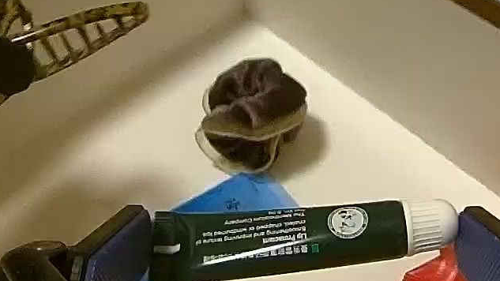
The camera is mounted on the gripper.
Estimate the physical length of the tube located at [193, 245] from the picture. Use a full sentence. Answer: Physically, the tube located at [193, 245] is about 7 cm in length.
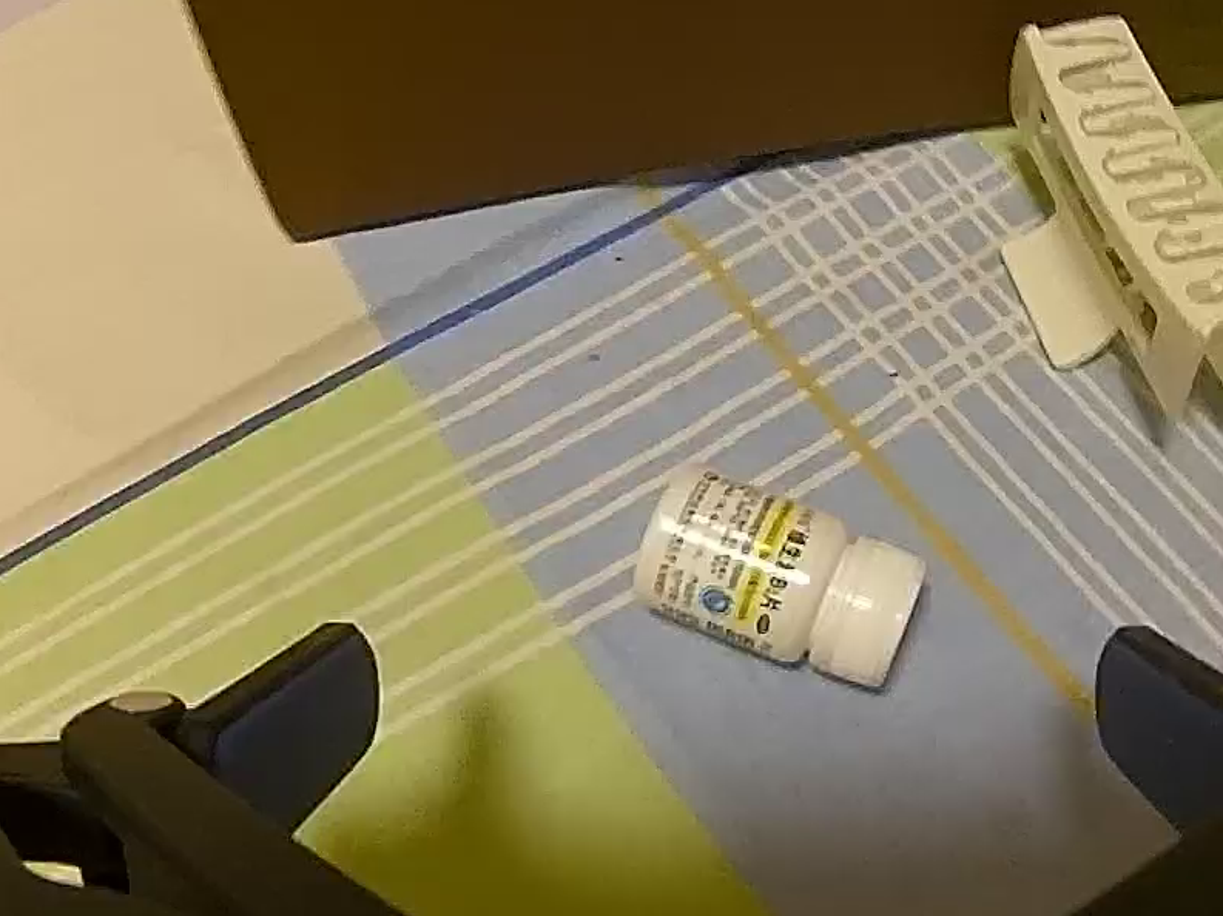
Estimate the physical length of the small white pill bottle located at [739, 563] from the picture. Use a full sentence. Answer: Physically, the small white pill bottle located at [739, 563] is about 5 cm in length.
